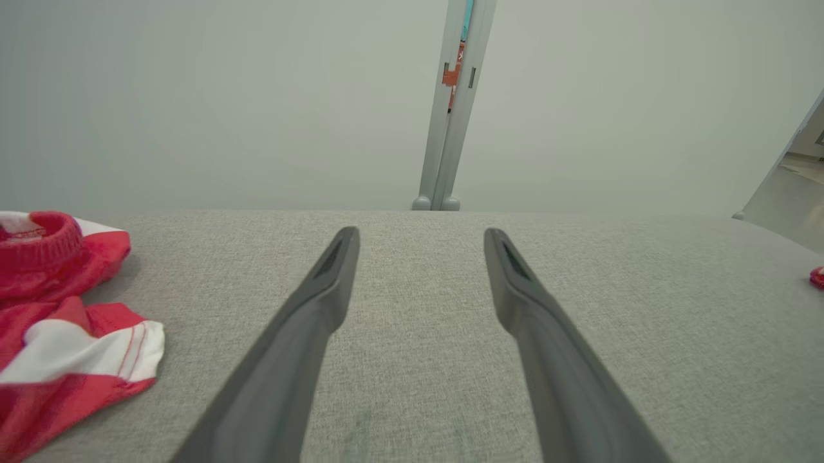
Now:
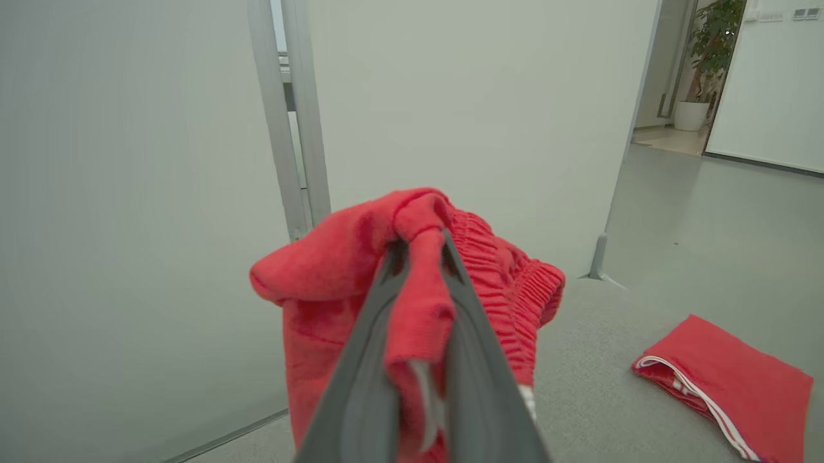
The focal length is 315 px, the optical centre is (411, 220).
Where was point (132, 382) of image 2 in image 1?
[255, 171]
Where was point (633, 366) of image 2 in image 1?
[816, 273]
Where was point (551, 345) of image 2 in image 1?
[705, 238]
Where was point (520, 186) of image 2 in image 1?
[677, 111]
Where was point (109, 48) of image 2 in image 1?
out of view
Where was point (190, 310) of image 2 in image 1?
[323, 116]
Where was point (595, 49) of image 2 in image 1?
out of view
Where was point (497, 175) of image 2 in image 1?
[659, 86]
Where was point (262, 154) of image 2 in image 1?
out of view
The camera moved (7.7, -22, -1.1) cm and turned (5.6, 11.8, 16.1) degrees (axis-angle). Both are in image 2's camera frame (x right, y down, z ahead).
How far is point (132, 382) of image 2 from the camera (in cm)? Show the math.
Same point in image 1: (255, 171)
Lens distortion: too large to triangulate
Estimated depth ≈ 51.7 cm
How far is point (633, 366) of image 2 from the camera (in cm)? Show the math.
Same point in image 1: (816, 273)
Lens distortion: too large to triangulate
Estimated depth ≈ 41.5 cm
